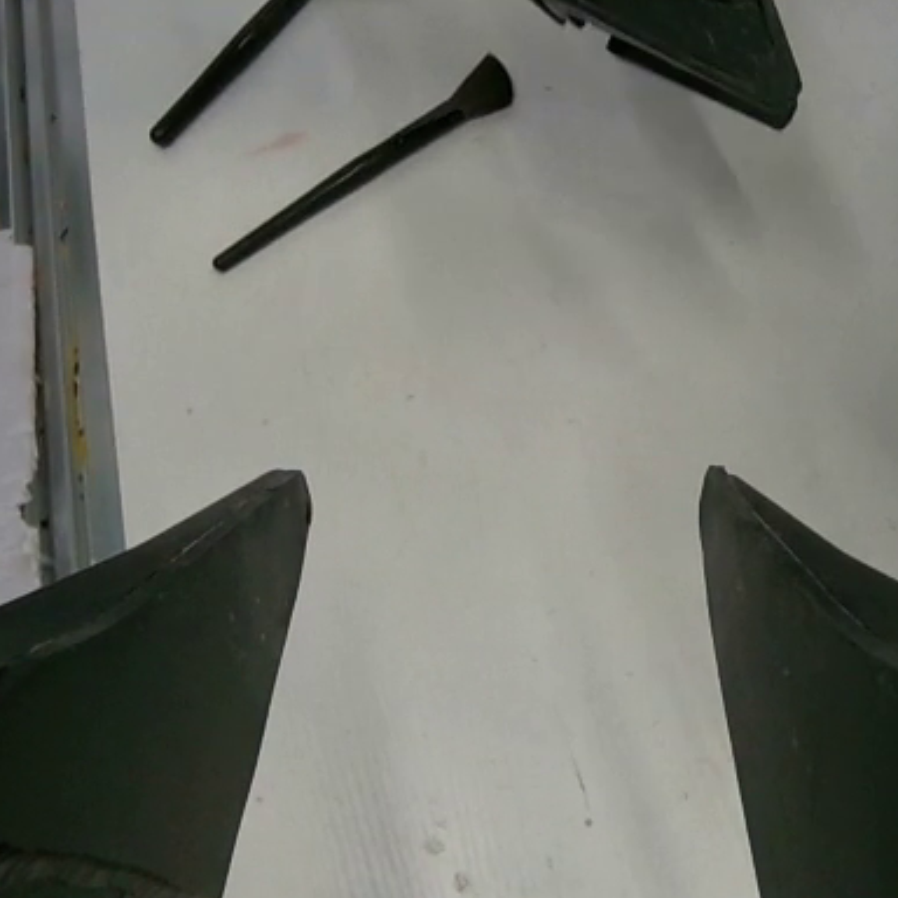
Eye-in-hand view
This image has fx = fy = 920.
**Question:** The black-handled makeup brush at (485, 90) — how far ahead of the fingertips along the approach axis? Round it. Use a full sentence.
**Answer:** The black-handled makeup brush at (485, 90) lies ahead of the gripper tips, along the gripper axis, by 33 centimetres.

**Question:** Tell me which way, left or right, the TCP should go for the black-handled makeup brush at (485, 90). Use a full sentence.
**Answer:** Relative to the gripper, the black-handled makeup brush at (485, 90) is on the left.

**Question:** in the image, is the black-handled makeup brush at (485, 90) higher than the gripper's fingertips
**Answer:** Yes.

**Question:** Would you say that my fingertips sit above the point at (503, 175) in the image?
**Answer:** No.

